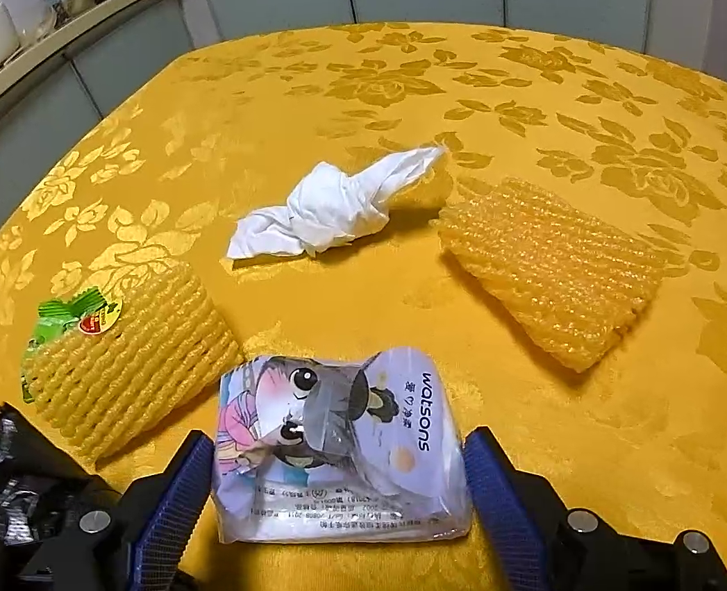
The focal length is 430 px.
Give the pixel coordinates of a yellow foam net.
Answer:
(135, 367)

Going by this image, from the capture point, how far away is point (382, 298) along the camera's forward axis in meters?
0.165

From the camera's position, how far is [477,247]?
0.488ft

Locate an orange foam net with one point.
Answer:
(552, 270)

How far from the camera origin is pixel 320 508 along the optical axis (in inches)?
3.89

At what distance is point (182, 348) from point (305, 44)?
363 mm

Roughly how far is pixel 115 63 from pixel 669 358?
99.8 centimetres

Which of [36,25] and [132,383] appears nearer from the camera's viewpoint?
[132,383]

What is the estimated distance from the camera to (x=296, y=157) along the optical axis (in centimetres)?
23.8

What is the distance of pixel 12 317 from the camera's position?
0.654 feet

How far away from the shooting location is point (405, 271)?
0.563ft

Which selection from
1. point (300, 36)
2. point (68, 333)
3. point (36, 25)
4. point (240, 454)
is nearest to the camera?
point (240, 454)

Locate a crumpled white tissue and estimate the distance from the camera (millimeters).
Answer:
(337, 207), 172 millimeters

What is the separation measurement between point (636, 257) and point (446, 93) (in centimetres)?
18.4

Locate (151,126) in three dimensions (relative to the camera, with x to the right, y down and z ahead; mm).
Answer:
(-179, -150, 316)

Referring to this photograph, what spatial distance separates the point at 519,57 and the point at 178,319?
32.9 cm

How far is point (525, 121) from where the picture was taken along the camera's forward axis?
9.22 inches

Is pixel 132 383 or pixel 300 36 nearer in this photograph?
pixel 132 383

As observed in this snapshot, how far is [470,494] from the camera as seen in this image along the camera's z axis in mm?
101

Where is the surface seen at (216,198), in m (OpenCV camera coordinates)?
(-0.081, -0.055, 0.225)
